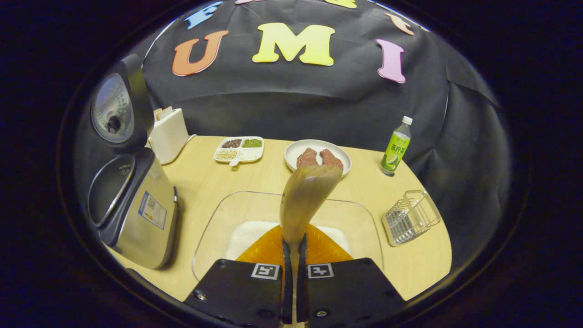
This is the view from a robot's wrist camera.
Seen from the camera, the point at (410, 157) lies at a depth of 0.697 m.
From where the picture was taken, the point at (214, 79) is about 0.478 m away.
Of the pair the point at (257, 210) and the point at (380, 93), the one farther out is the point at (380, 93).
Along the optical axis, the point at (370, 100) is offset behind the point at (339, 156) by 0.086 m.
